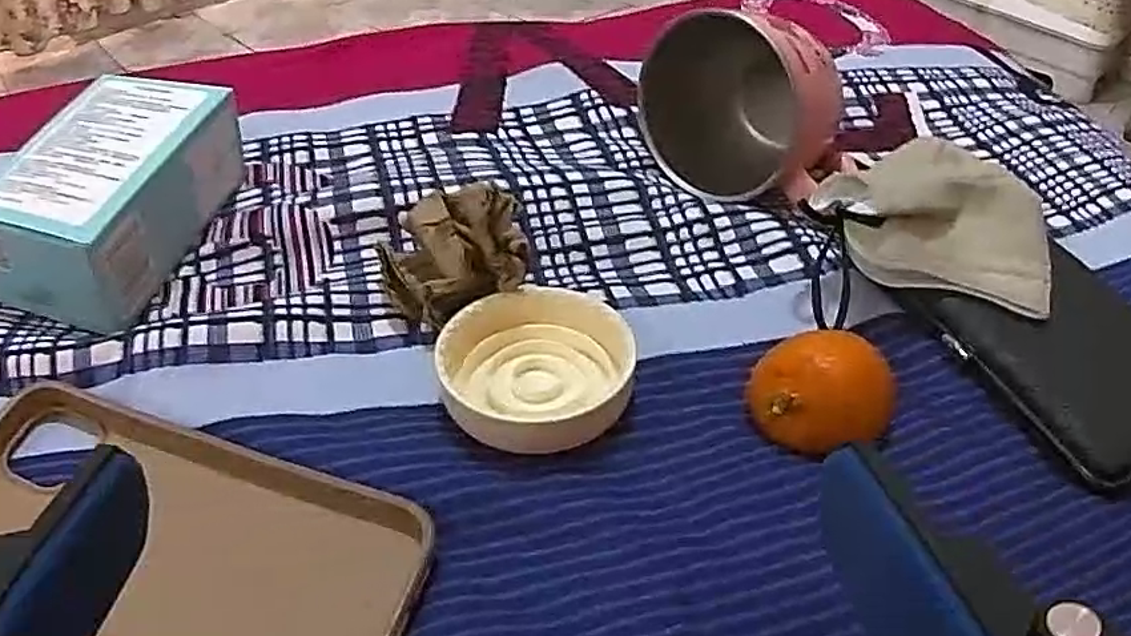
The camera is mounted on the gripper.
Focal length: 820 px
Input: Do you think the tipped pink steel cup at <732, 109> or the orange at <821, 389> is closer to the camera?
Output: the orange
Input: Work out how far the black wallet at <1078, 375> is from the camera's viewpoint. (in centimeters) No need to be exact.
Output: 21 centimeters
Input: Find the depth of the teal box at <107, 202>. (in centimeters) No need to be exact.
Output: 27 centimeters
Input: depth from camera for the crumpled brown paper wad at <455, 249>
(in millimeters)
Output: 279 millimeters
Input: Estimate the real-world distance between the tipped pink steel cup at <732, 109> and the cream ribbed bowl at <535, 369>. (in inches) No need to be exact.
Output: 6 inches
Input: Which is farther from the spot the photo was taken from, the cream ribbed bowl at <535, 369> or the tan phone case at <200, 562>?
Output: the cream ribbed bowl
